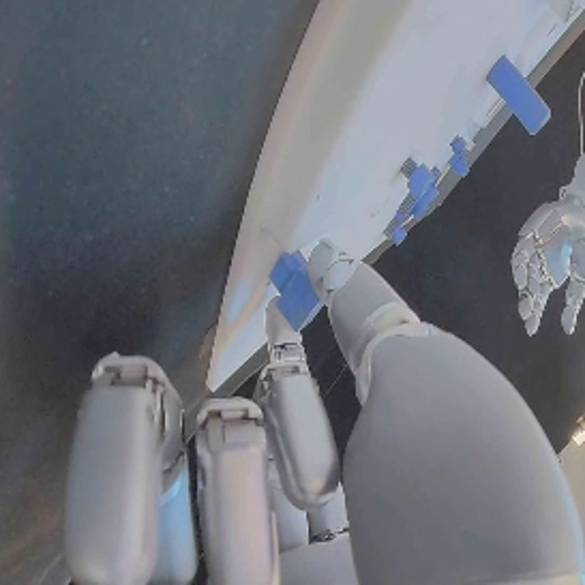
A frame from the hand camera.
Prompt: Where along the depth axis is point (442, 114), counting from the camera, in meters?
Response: 0.12 meters or so.

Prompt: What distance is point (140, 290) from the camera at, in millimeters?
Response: Around 77 millimeters.

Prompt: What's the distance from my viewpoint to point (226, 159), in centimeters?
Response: I'd estimate 7 centimeters.

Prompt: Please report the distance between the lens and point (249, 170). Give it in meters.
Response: I'd say 0.08 meters.

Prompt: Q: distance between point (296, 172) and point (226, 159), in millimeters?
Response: That's roughly 19 millimeters.

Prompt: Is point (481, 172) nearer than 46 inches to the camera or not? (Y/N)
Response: Y.

